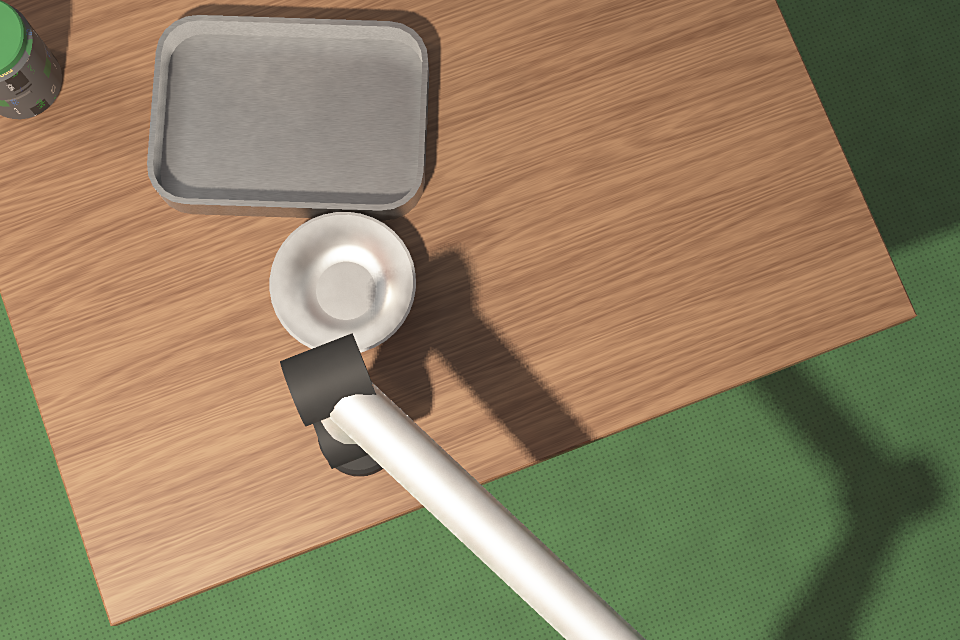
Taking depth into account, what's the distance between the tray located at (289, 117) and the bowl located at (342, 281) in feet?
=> 0.6 feet
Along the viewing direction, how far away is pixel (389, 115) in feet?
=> 5.3 feet
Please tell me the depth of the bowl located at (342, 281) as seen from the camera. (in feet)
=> 5.2 feet
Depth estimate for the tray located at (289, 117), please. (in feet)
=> 5.3 feet
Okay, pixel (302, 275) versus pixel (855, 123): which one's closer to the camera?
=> Pixel (302, 275)
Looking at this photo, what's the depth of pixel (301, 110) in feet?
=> 5.3 feet
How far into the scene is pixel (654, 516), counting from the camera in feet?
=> 7.3 feet
